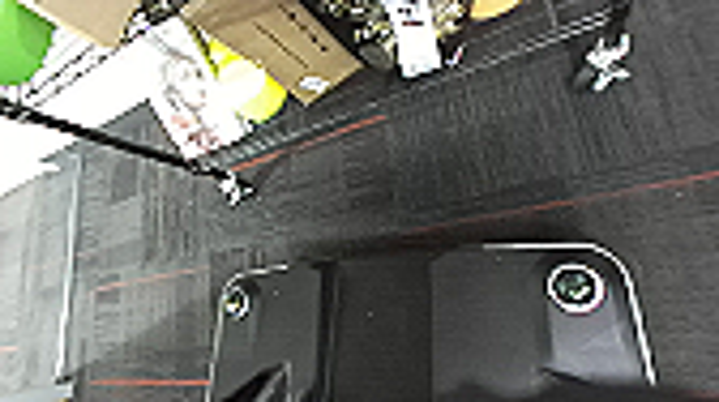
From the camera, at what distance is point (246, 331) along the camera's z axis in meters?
0.673

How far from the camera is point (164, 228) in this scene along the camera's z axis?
1.271m

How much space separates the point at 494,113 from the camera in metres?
0.781

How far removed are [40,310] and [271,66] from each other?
1.613m

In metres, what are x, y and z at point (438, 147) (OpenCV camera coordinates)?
(0.199, -0.127, 0.832)

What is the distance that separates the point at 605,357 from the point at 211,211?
1045 mm

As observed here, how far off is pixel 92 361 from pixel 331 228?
111.8cm

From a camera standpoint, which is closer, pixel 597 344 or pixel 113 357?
pixel 597 344

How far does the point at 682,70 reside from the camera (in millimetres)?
632

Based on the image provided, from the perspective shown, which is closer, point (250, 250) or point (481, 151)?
point (481, 151)

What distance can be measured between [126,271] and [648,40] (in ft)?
5.239

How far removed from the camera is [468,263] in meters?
0.536

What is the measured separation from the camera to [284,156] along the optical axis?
3.469 feet

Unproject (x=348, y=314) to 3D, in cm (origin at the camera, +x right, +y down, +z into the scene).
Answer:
(-0.1, 17.8, 60.4)

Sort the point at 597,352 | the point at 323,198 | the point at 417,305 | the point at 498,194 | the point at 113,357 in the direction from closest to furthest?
the point at 597,352 → the point at 417,305 → the point at 498,194 → the point at 323,198 → the point at 113,357

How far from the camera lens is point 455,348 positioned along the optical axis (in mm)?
512

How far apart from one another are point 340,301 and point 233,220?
1.995ft

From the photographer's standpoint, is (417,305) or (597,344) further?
(417,305)

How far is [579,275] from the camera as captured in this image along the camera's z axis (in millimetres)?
457

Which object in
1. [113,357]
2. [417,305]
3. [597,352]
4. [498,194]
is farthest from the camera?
[113,357]

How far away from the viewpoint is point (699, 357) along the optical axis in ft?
1.851

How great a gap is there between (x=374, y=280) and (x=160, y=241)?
958 mm

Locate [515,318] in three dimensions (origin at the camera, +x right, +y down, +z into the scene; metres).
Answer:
(0.219, 0.150, 0.489)
